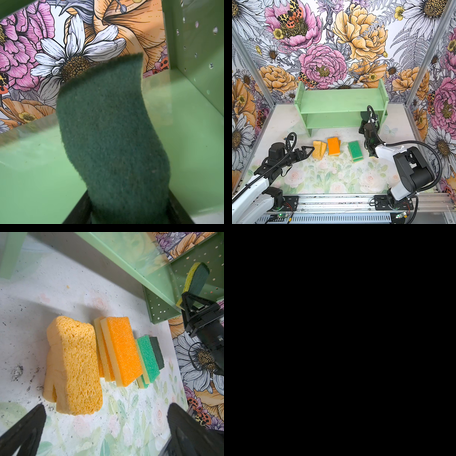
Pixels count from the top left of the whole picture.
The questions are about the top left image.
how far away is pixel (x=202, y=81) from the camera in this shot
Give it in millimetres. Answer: Roughly 139 millimetres from the viewpoint.
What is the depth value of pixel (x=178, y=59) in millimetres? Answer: That's 195 millimetres.
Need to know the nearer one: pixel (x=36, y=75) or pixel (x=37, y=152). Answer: It looks like pixel (x=37, y=152) is nearer.
